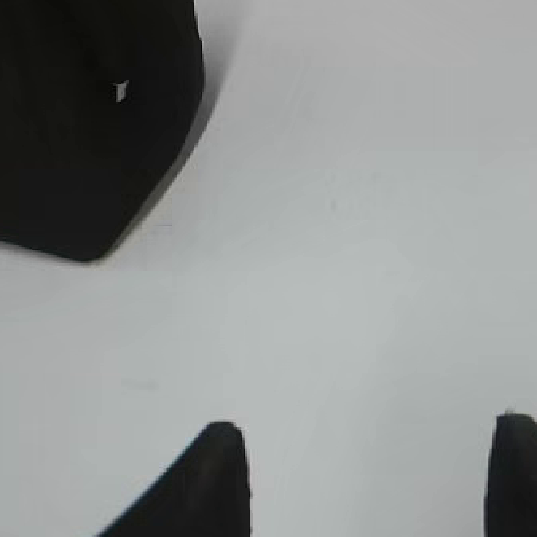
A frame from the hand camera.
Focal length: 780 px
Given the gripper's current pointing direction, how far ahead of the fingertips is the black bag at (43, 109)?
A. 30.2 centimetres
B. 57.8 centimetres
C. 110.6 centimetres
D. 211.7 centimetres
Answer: A. 30.2 centimetres
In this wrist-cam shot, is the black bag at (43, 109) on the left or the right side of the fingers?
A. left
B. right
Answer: A. left
